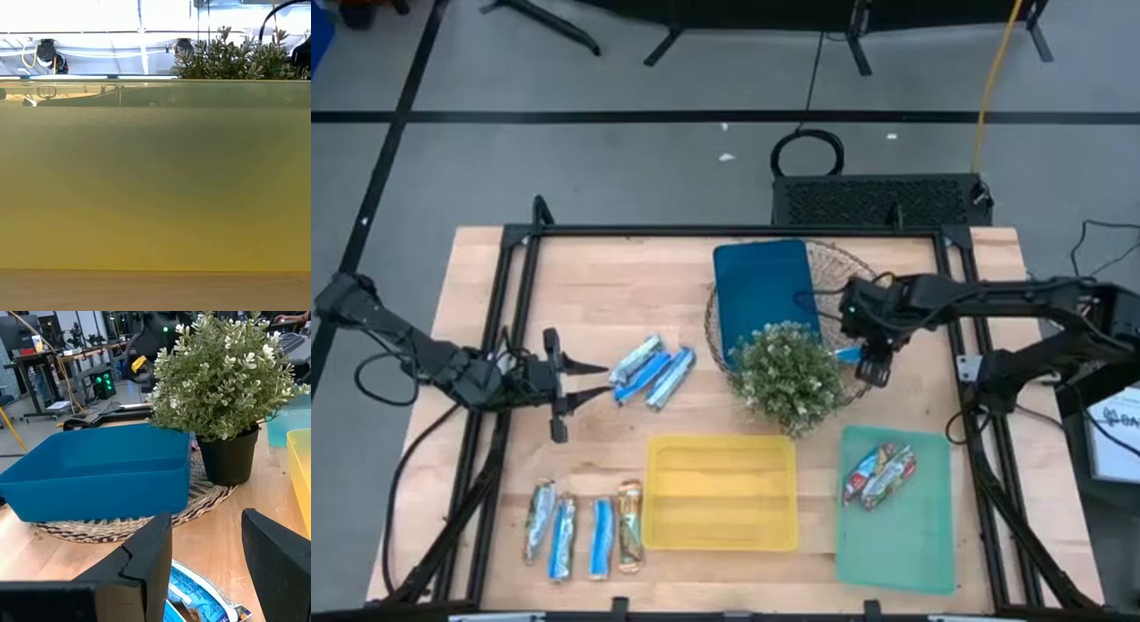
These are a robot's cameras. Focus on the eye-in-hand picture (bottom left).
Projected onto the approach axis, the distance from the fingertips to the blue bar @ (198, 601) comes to 78 mm.
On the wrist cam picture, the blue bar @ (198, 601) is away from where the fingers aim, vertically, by 120 mm down.
